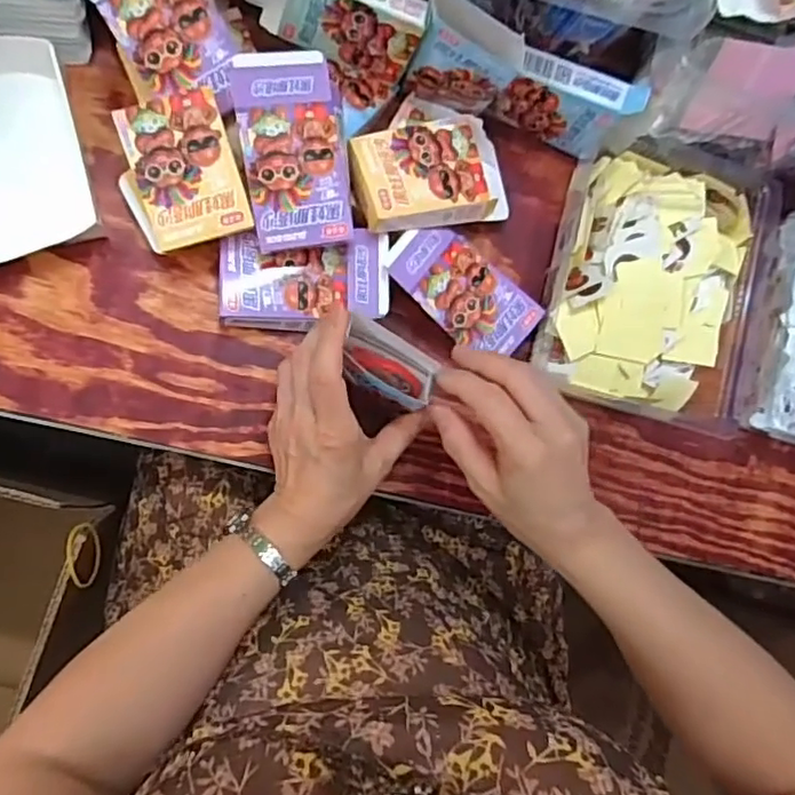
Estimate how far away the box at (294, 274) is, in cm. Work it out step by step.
Opposite edges: (219, 284), (387, 277)
Physical span ≈ 12.4 cm
Span in pixels = √((387 - 219)² + (284 - 277)²) = 168 px
Focal length ≈ 660 px
Depth = focal length · physical span / span in pixels = 660 · 12.4 / 168 = 48.7 cm
